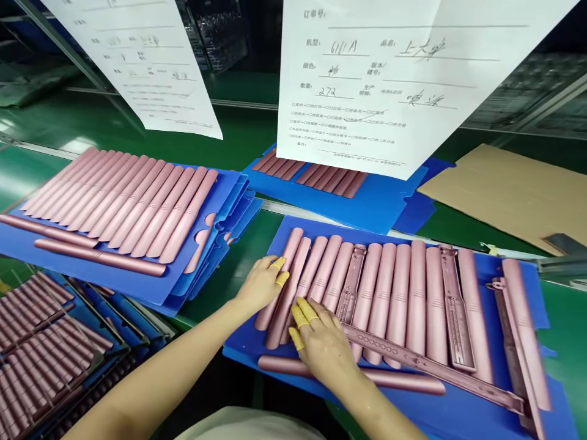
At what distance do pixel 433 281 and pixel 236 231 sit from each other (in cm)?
43.0

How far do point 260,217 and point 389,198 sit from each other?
36.7 centimetres

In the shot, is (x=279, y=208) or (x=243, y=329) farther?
(x=279, y=208)

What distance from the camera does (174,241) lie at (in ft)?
1.132

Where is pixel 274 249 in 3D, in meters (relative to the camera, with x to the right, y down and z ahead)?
(-0.048, 0.089, 0.440)

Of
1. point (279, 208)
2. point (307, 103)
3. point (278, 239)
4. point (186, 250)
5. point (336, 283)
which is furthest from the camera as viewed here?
point (279, 208)

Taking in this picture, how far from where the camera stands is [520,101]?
0.680 metres

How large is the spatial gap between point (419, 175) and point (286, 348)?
0.675 metres

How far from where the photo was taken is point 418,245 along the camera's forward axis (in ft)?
1.463

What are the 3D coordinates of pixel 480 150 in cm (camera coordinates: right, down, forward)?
(57.8, -29.2, 69.3)

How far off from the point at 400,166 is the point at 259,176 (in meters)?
0.480

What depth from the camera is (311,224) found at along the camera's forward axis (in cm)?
48.4

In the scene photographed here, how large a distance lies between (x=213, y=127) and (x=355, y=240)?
0.392 m

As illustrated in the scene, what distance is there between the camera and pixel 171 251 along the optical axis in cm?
33.7

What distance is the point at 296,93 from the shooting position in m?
0.167

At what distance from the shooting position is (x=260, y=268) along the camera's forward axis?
36.0cm

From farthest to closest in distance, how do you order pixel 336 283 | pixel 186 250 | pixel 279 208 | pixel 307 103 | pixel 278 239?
1. pixel 279 208
2. pixel 278 239
3. pixel 336 283
4. pixel 186 250
5. pixel 307 103

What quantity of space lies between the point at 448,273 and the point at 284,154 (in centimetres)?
44.1

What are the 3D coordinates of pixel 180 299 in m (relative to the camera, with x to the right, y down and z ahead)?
(-0.217, 0.202, 0.346)

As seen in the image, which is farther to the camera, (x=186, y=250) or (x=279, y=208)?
(x=279, y=208)

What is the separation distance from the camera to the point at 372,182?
0.606 m

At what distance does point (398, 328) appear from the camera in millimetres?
377
